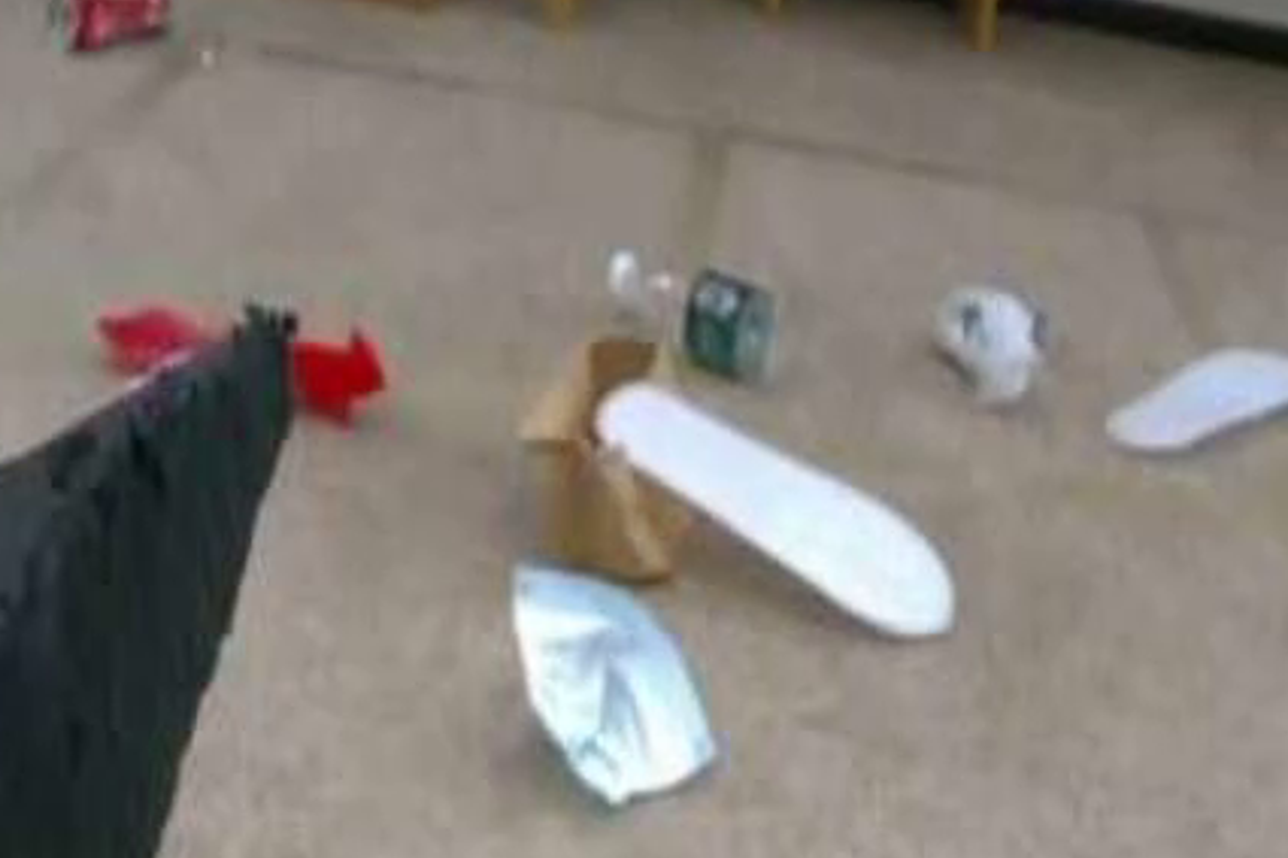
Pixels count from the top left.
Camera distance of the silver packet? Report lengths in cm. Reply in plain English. Its depth is about 88.5 centimetres.
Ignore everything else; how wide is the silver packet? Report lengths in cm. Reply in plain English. I'd put it at 9.7 centimetres.
